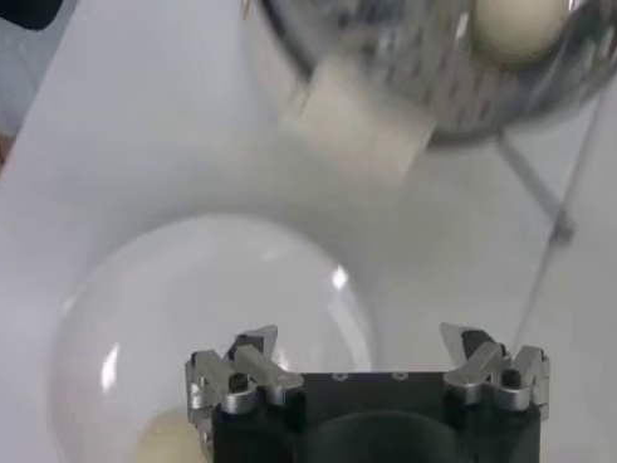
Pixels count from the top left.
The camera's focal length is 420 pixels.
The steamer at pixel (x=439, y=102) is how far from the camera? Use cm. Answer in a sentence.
Looking through the camera, the steamer at pixel (x=439, y=102) is about 32.6 centimeters away.
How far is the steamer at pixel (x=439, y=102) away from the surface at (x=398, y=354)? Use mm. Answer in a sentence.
The direct distance between the steamer at pixel (x=439, y=102) and the surface at (x=398, y=354) works out to 290 millimeters.
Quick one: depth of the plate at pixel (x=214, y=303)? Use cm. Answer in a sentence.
The estimated depth of the plate at pixel (x=214, y=303) from the camera is 42.9 centimeters.
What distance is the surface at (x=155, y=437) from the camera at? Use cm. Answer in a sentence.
Seen from the camera, the surface at (x=155, y=437) lies at a depth of 42.3 centimeters.
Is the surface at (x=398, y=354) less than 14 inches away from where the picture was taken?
no
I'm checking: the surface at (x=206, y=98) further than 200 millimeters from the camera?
yes
